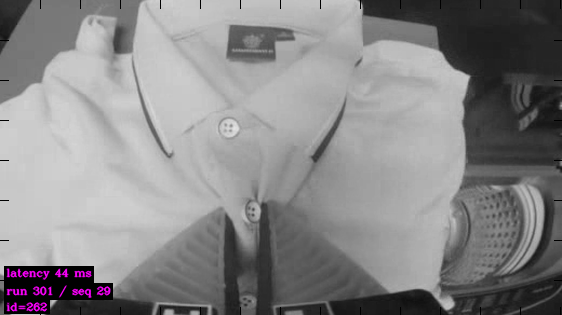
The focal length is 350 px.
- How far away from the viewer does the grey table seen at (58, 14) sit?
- 21.5cm.
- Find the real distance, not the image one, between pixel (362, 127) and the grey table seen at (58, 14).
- 24.9cm.
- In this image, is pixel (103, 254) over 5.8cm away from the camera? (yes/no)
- Yes.
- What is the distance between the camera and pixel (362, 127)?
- 16.5cm.
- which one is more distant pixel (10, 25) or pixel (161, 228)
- Pixel (10, 25).
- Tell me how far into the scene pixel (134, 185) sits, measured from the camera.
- 14.8cm.
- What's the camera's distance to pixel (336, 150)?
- 16.2cm.
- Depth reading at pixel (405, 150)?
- 15.9cm.
